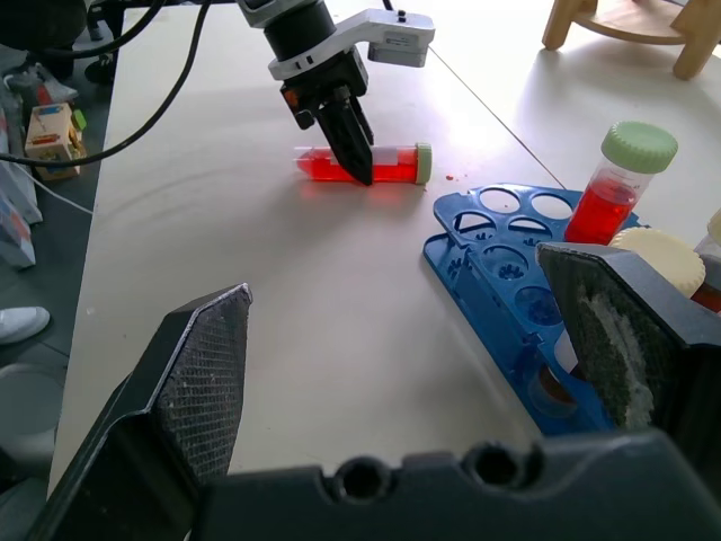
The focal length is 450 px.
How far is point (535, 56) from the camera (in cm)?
57.3
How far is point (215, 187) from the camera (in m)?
0.354
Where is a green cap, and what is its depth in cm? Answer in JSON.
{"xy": [639, 147], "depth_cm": 20.7}
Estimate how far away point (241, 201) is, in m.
0.343
